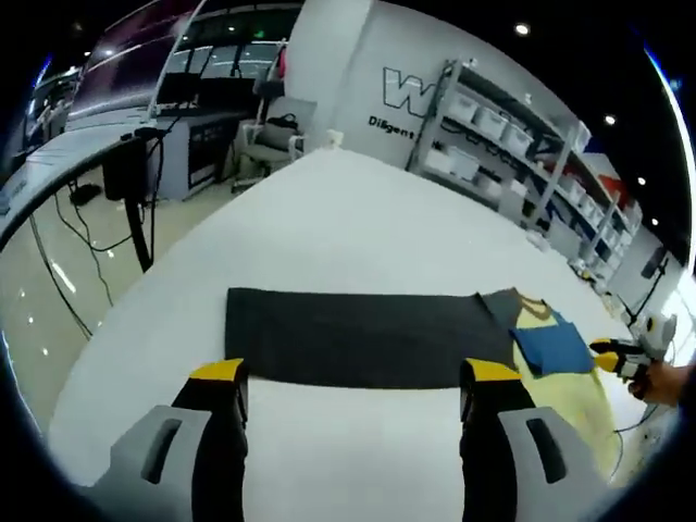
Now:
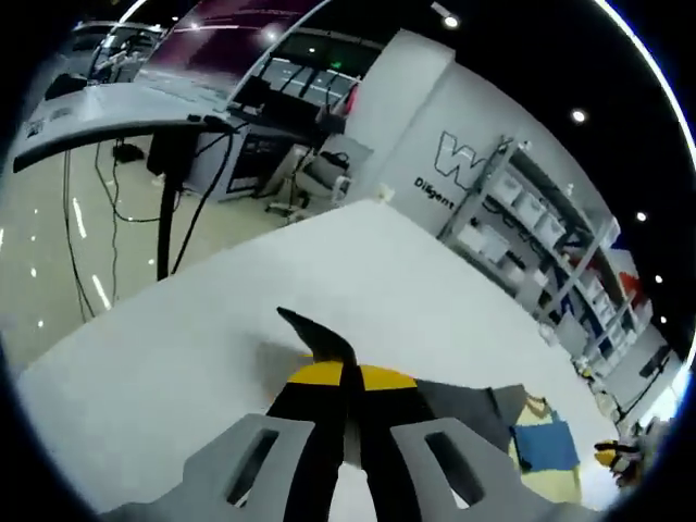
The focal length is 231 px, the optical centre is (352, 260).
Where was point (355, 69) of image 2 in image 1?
[278, 32]
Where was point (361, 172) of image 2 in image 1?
[312, 126]
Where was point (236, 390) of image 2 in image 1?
[226, 348]
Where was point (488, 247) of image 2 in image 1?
[458, 167]
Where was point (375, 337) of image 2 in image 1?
[347, 268]
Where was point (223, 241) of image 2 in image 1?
hidden
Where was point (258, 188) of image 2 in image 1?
[217, 174]
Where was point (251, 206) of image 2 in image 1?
[217, 192]
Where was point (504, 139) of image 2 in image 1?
[448, 63]
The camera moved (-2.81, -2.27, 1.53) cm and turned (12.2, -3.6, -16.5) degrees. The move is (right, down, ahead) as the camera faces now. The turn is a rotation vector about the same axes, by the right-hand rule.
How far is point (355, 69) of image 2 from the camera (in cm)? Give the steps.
In image 1: (278, 32)
Lens distortion: too large to triangulate
Estimated depth ≈ 250.5 cm
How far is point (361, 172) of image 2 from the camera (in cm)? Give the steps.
In image 1: (312, 126)
Lens distortion: too large to triangulate
Estimated depth ≈ 235.0 cm
